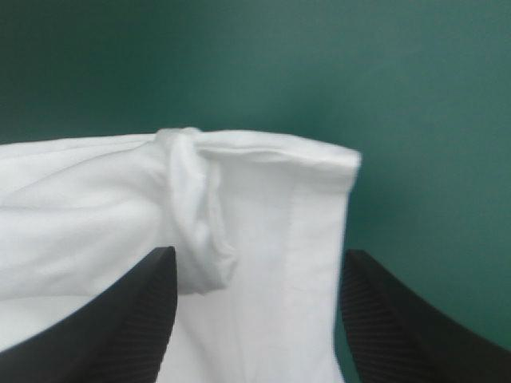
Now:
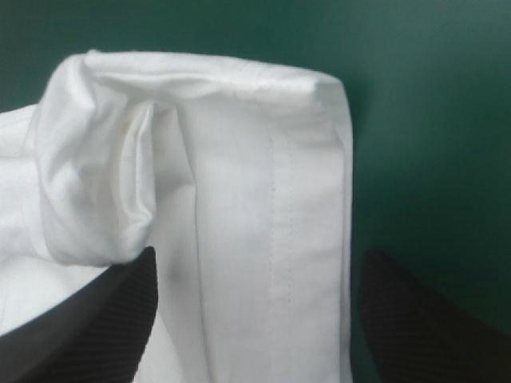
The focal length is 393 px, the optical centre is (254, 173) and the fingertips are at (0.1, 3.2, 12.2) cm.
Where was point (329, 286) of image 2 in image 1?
[325, 290]
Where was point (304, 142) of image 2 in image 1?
[323, 191]
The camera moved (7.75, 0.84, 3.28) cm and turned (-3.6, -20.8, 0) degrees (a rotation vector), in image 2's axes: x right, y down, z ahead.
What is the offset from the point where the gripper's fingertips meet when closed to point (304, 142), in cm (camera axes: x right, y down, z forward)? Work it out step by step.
In image 1: (323, 191)
Lens distortion: small
Without the rotation = (323, 191) rotated by (3.6, 20.8, 0) degrees = (488, 167)
Parallax in x = 488 − 304 = 184 px
Pixels from centre = 488 − 254 = 234 px
Depth = (focal length × move right − pixels from centre × move ahead) / parallax = (393 × 7.75 − 234 × 3.28) / 184 = (3045.75 − 767.52) / 184 = 2278.23 / 184 = 12.4 cm
Right of the camera = (x − centre x) × depth / focal length = (304 − 254) × 12.4 / 393 = 1.6 cm
Down from the camera = (y − centre y) × depth / focal length = (142 − 173) × 12.4 / 393 = -1.0 cm
From the fingertips = (right, down, depth) − fingertips = (1.6, -1.0, 12.4) − (0.1, 3.2, 12.2) = (1.5, -4.2, 0.2) cm
If I closed now, would that point be between the fingertips? no
